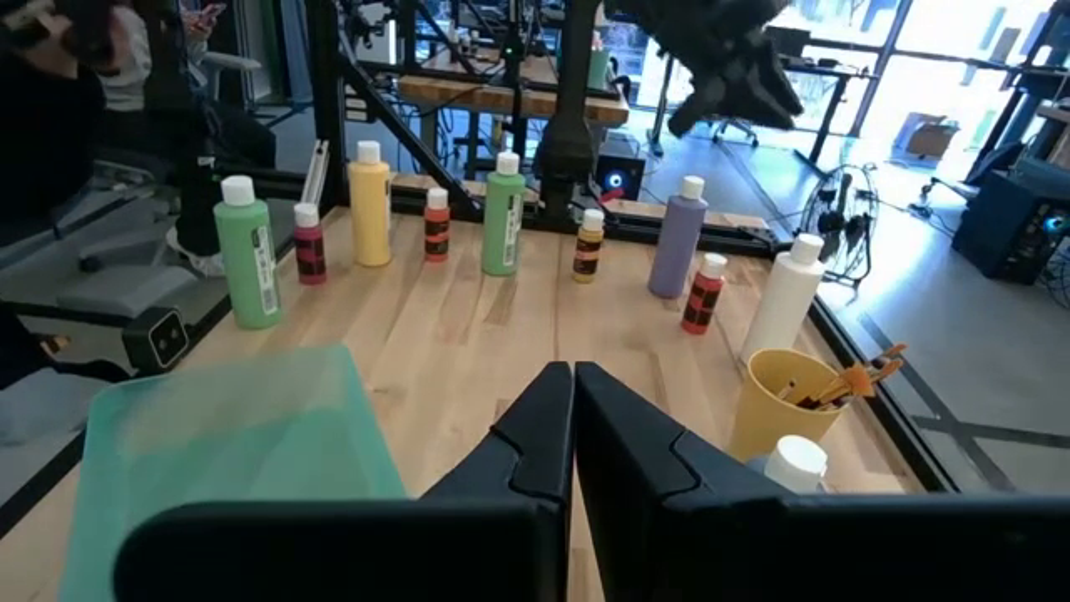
1. A pointer held at the yellow bottle located at 370,173 should indicate the yellow cup. Which way in the image does it aim horizontally, left or right? Return JSON.
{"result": "right"}
2. After turning the image 90 degrees clockwise, is the green bottle located at 243,219 below or above the white bottle located at 796,275? Return JSON.
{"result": "above"}
3. With two side-by-side cameras at this spot, which would have the smaller pixel offset between views: the yellow cup or the yellow bottle located at 370,173? Return JSON.
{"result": "the yellow bottle"}
4. Suppose you list the objects from nearest to farthest relative to the camera. Is the yellow bottle located at 370,173 listed later than the yellow cup? Return JSON.
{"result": "yes"}
5. To push the yellow bottle located at 370,173 away from the yellow cup, which side of the yellow bottle located at 370,173 does my hand go on, left or right, from the camera's view? Return JSON.
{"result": "right"}
6. Relative to the green bottle located at 243,219, is steering to the right a move toward or away from it? Return JSON.
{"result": "away from"}
